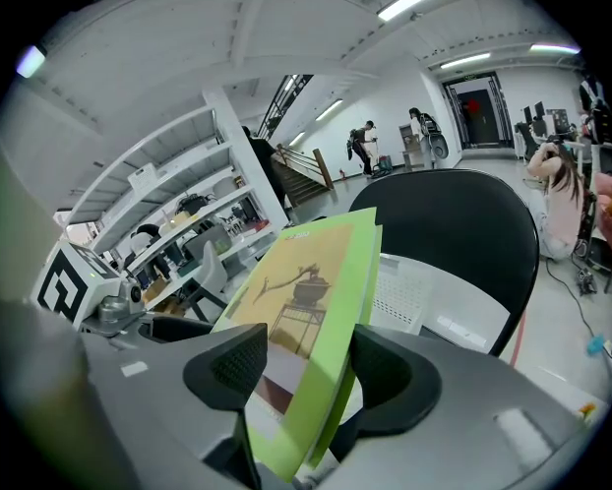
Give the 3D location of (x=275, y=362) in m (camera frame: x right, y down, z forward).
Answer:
(-0.022, 0.082, 0.086)

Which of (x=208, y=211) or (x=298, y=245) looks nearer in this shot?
(x=298, y=245)

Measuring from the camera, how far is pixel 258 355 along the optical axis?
0.245 ft

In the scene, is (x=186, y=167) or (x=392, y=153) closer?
(x=186, y=167)

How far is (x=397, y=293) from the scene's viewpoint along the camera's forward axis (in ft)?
1.05

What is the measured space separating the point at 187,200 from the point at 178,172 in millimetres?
364

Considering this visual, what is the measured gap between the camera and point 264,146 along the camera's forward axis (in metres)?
1.73

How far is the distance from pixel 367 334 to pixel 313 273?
6.3 centimetres

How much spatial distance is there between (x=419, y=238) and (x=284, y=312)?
28.9 cm

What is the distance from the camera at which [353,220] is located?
0.14 metres

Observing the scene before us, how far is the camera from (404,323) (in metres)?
0.33

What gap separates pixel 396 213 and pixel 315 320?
0.983 feet

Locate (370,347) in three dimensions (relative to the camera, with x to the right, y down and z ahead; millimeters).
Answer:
(34, 54, 64)

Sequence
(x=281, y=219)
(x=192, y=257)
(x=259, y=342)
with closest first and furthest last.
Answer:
(x=259, y=342), (x=192, y=257), (x=281, y=219)

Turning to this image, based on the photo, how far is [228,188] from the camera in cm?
132.6

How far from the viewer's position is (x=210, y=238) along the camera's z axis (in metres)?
1.16

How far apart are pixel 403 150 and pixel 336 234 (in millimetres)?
4322

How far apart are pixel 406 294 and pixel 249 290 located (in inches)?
13.27

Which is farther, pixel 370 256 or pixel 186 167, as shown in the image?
pixel 186 167

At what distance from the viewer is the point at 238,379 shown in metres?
0.06

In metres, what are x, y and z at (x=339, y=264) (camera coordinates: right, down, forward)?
(0.027, 0.015, 0.114)

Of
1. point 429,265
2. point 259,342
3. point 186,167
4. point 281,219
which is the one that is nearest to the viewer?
point 259,342

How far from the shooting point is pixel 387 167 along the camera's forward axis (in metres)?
3.35
